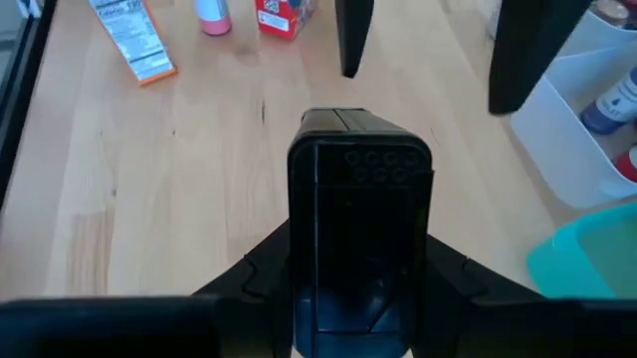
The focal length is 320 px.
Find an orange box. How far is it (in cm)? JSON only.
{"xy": [124, 15], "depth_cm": 27.1}
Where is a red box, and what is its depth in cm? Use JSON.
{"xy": [284, 15], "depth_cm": 34.2}
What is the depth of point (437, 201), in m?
0.29
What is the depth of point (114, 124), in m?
0.32
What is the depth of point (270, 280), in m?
0.07
